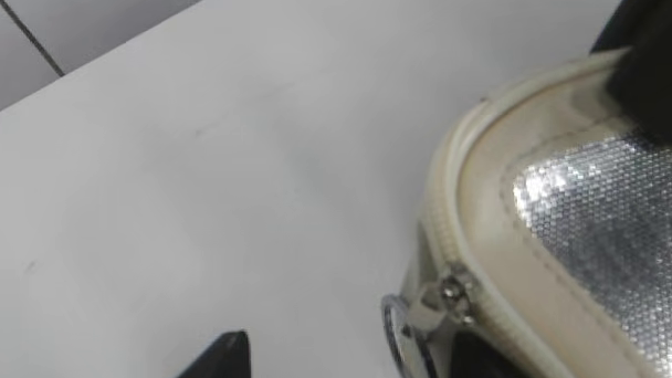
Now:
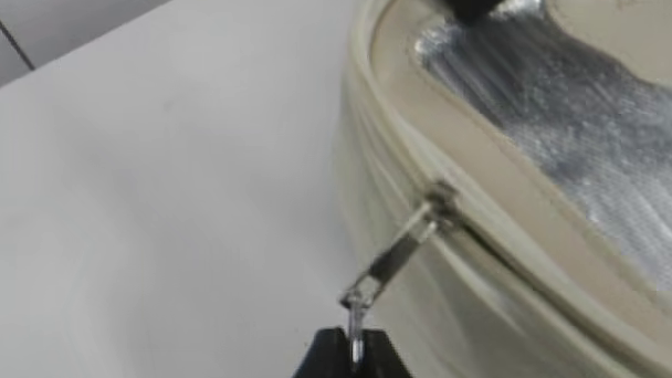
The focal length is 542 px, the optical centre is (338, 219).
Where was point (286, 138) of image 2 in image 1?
[311, 175]
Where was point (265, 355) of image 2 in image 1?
out of view
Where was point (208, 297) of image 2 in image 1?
hidden
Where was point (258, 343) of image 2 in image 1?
out of view
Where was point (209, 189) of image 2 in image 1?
[222, 235]
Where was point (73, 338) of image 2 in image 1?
out of view
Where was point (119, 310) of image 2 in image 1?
out of view
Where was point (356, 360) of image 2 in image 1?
on the gripper
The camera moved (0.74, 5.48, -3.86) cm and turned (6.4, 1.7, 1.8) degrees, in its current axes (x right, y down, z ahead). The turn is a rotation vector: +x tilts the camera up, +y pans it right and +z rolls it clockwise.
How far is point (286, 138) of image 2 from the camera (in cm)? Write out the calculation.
In image 1: (311, 175)
Lens distortion: small
Without the rotation = (311, 175) rotated by (-6.4, -1.7, -1.8) degrees = (295, 237)
Disparity in y = 237 - 138 = 99 px
Pixels from centre = 237 - 219 = 18 px
Depth = (focal length * move down - pixels from centre * move ahead) / disparity = (542 * 5.48 - 18 * (-3.86)) / 99 = (2970.16 - (-69.48)) / 99 = 3039.64 / 99 = 30.7 cm
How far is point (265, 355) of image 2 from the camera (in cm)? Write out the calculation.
In image 1: out of view, so can't triangulate
Depth by eye ≈ 24.2 cm
